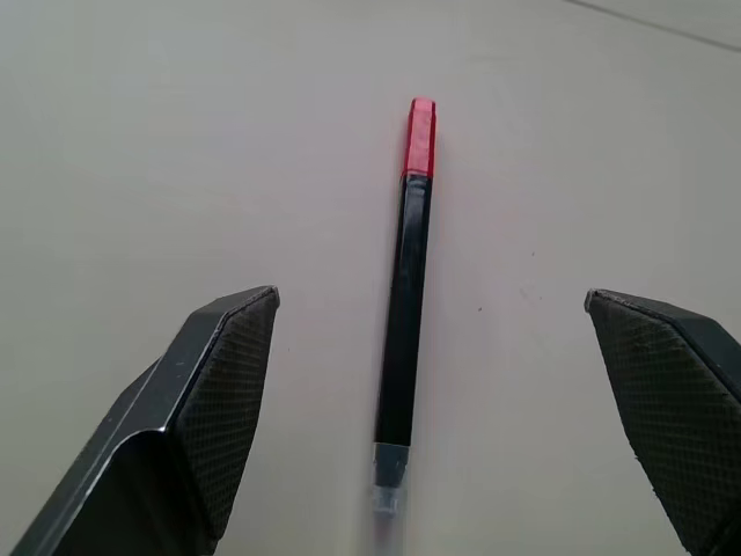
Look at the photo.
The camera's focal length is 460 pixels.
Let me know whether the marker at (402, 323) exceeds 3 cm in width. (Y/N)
N.
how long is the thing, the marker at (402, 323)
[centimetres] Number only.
14.7
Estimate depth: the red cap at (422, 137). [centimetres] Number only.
17.2
